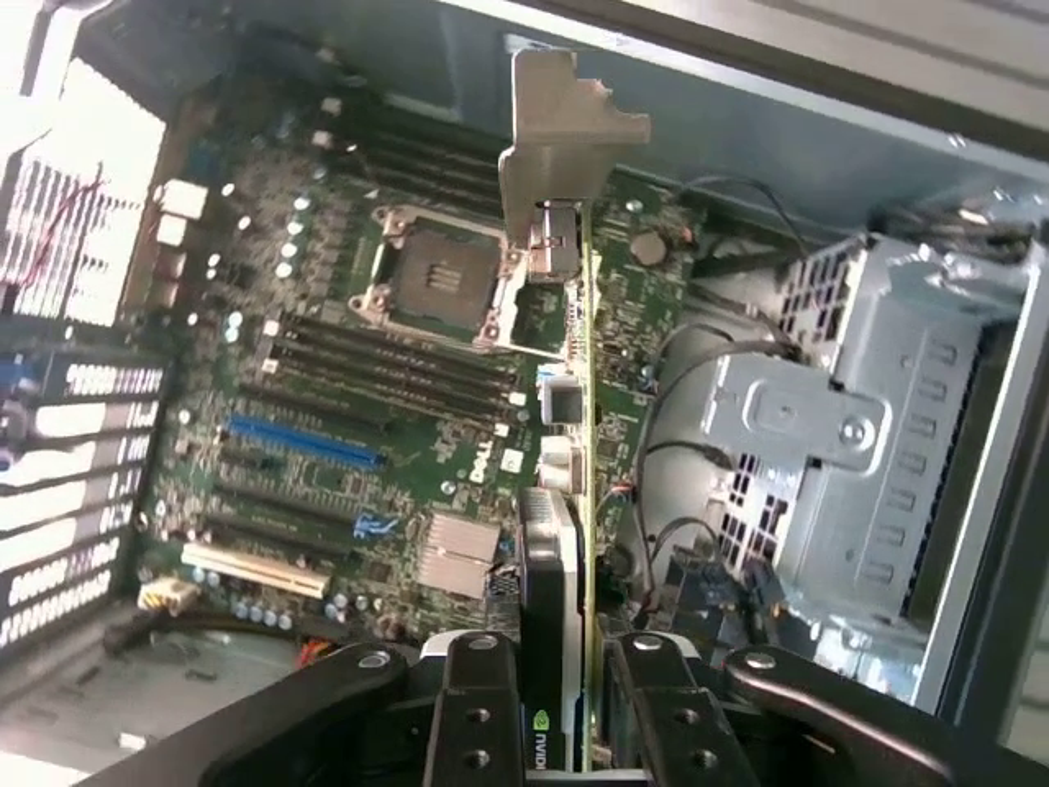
<question>will need to grip the CPU socket located at (446,274), how wide is it
Give it in cm. Return JSON.</question>
<answer>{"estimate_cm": 8.8}</answer>
<question>what depth is the CPU socket located at (446,274) at
Give it in cm. Return JSON.</question>
<answer>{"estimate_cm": 38.9}</answer>
